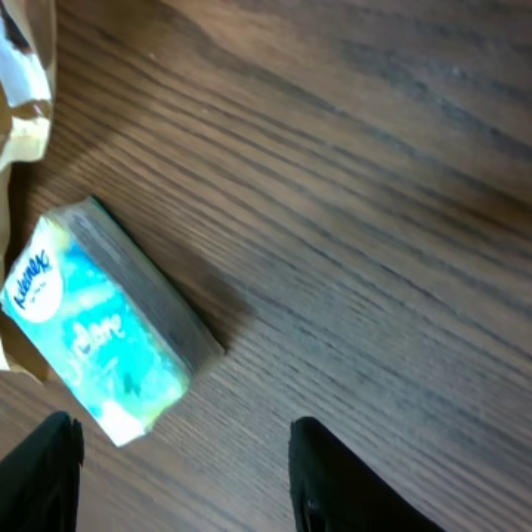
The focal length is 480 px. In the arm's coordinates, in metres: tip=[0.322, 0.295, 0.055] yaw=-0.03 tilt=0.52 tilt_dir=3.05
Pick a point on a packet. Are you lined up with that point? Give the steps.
Packet: pixel (120, 337)
Going straight down, the gripper lands at: (301, 310)
Error right in the image ~ -0.051 m
Error up in the image ~ -0.013 m
Image right, in the arm's axes = (cos(yaw), sin(yaw)) = (cos(-0.03), sin(-0.03)) = (1.000, -0.030)
Image up, in the arm's axes = (-sin(yaw), cos(yaw)) = (0.030, 1.000)
Move = error right * image right + error up * image up = -0.051 * (1.000, -0.030) + (-0.013) * (0.030, 1.000) = (-0.051, -0.011) m
New position = tip + move = (0.322, 0.295) + (-0.051, -0.011) = (0.271, 0.284) m
Length of the move = sqrt((-0.051)**2 + (-0.011)**2) = 0.052 m
Lined up (within 0.02 m)? 0.052 >= 0.02, so no
